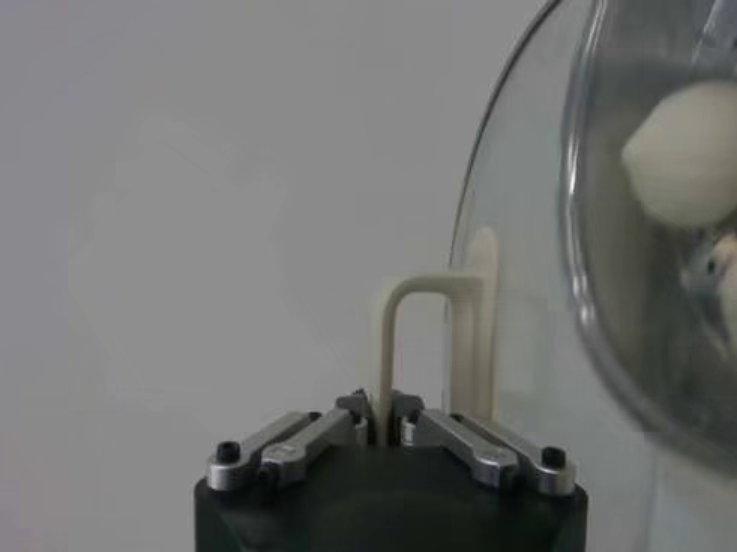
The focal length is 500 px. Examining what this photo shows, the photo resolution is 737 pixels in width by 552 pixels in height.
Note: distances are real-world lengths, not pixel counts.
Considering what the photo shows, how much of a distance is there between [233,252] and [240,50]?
8.52 inches

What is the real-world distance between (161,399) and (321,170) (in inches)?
12.16

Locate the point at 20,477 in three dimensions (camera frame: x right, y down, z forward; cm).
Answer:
(-39.6, 22.9, 54.3)

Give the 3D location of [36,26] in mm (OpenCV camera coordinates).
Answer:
(-360, -270, 526)

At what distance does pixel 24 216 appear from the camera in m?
0.532

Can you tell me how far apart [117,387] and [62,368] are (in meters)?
0.066

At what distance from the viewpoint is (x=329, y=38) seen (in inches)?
20.75

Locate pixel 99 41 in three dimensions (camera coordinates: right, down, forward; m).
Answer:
(-0.291, -0.253, 0.527)

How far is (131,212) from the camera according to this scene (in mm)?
533

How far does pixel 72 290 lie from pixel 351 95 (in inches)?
14.66

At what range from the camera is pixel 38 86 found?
0.527 m

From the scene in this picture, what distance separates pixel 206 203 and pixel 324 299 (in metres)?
0.165

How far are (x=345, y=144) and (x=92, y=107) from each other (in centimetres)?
27.9

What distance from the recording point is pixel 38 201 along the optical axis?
0.531 m

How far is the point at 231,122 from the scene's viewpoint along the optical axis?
0.530 metres

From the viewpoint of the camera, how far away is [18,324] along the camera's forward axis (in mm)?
536

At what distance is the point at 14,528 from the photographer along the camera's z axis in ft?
1.783

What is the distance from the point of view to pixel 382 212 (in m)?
0.533
